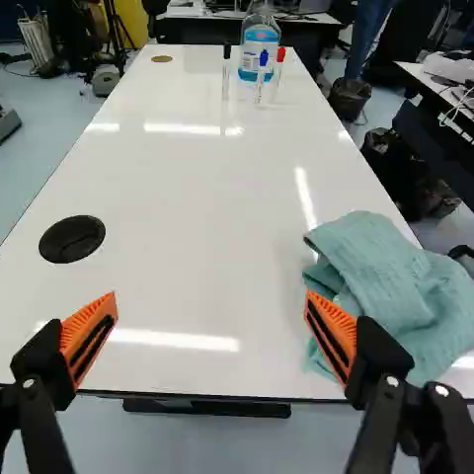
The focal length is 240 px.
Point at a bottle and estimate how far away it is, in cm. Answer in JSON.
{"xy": [261, 35], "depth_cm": 54.5}
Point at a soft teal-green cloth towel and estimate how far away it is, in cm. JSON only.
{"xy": [421, 295], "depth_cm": 21.5}
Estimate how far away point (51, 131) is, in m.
2.004
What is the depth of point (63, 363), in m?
0.117
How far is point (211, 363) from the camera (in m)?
0.238
